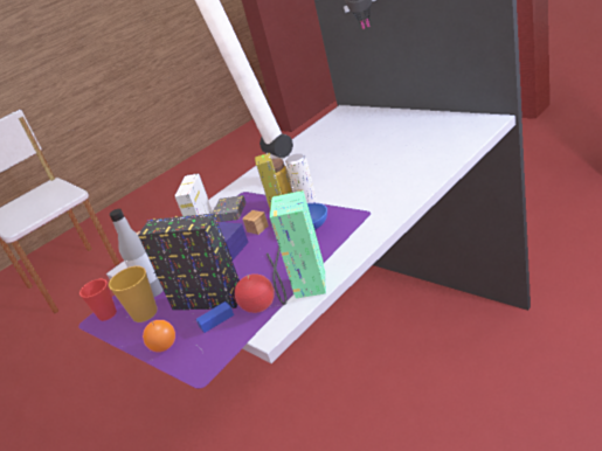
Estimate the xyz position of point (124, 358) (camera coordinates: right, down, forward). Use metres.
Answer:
(-0.727, 0.548, 2.350)

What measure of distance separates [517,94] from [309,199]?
64.0cm

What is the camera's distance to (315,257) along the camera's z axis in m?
1.195

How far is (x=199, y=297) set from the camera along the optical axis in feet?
4.188

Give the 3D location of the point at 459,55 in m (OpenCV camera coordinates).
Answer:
(0.441, -0.476, 1.720)

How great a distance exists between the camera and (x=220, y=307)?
1.244 meters

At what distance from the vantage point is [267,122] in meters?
1.610

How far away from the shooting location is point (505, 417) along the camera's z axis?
174.6cm

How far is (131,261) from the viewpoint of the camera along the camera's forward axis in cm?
132.4

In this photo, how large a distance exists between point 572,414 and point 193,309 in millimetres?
1125

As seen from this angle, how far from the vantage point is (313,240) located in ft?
3.986

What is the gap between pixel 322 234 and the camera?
144.1 cm

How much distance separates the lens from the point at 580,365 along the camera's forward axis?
1.848 m

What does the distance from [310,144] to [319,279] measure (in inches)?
30.34

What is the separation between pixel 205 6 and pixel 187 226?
57.3 cm

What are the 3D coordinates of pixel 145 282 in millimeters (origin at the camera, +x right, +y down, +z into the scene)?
(-345, 126, 1275)

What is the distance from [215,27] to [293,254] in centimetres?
63.1

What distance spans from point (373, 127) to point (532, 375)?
35.23 inches
